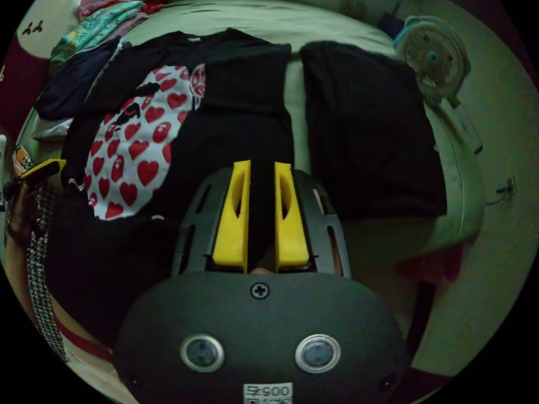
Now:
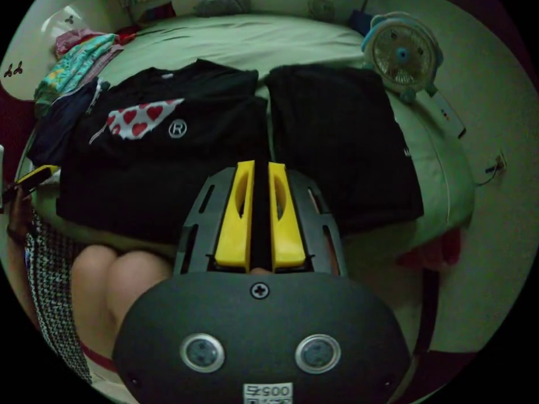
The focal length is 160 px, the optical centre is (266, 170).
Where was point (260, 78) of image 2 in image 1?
[294, 51]
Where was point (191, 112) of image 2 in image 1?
[218, 71]
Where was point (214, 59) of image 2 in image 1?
[245, 30]
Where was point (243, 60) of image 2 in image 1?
[275, 35]
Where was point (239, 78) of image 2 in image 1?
[271, 50]
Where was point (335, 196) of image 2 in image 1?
[375, 169]
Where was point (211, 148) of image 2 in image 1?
[236, 108]
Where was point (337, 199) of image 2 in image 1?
[377, 172]
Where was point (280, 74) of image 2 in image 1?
[317, 46]
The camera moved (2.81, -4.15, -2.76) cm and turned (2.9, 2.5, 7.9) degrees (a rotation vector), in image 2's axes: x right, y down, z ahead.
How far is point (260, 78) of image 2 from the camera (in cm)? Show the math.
In image 1: (294, 51)
Lens distortion: too large to triangulate
Estimated depth ≈ 36.6 cm
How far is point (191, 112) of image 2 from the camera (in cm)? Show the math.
In image 1: (218, 71)
Lens distortion: too large to triangulate
Estimated depth ≈ 31.1 cm
